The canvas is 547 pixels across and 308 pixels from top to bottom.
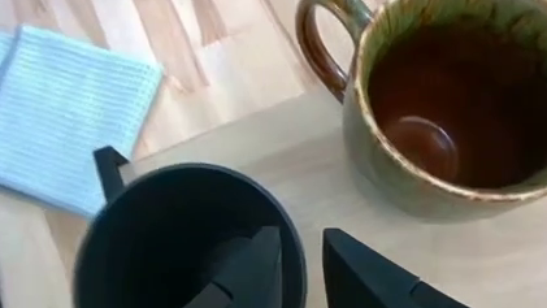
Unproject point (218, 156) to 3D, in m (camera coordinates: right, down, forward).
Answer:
(-0.037, 0.002, 0.286)

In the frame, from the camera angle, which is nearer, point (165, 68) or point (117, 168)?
point (117, 168)

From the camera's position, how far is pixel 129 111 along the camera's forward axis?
450 mm

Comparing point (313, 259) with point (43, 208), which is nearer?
point (313, 259)

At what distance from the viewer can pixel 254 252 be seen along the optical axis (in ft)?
0.287

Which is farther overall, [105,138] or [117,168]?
[105,138]

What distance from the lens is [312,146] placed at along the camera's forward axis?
0.930 feet

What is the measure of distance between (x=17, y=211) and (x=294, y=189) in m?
0.320

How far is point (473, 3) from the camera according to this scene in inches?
7.56

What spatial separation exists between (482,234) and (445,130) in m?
0.068

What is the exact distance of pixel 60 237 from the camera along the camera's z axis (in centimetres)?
42.1

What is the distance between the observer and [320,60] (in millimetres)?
252

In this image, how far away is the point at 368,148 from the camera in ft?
0.580

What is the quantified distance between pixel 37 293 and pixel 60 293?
24 millimetres

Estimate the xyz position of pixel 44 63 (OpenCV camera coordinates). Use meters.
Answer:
(-0.253, -0.100, 0.471)

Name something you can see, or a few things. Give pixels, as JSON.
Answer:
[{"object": "dark cup", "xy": [156, 246]}]

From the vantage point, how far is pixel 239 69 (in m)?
0.470

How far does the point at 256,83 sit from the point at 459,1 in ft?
0.954
